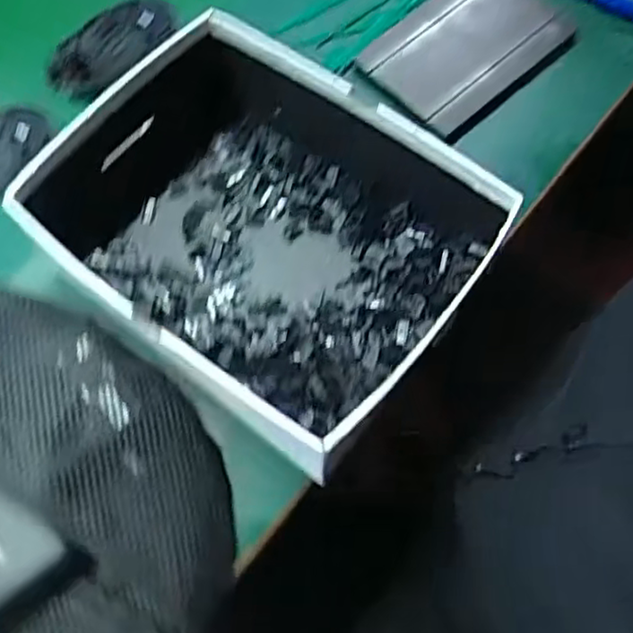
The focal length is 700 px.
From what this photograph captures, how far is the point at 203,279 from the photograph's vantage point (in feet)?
1.538

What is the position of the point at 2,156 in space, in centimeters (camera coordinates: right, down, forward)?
(-23.7, -12.1, 52.3)

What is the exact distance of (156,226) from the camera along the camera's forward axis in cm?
49.3

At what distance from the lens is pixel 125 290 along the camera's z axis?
0.463 m

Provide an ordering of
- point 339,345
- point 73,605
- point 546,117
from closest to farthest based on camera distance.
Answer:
1. point 73,605
2. point 339,345
3. point 546,117

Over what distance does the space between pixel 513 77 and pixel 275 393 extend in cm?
31.3

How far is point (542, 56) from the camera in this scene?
1.827 feet

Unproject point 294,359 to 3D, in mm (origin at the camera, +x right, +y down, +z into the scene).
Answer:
(-14, 28, 443)

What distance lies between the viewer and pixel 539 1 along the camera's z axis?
1.904 ft

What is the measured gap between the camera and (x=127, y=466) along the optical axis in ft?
1.334

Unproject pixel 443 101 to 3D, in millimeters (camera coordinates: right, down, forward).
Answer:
(95, -161, 533)

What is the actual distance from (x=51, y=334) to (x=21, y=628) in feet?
0.547

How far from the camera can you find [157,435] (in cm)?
41.9

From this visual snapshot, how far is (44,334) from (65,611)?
0.161 meters

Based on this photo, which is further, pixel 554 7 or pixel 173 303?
pixel 554 7

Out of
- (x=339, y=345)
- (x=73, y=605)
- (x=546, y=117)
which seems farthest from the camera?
(x=546, y=117)

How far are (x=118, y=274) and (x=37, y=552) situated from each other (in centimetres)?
18.5

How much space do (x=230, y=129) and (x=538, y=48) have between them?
250mm

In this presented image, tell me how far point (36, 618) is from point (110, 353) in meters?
0.154

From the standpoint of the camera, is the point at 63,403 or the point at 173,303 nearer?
the point at 63,403

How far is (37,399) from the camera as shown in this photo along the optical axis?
406 millimetres

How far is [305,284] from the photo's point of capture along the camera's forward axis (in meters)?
0.474
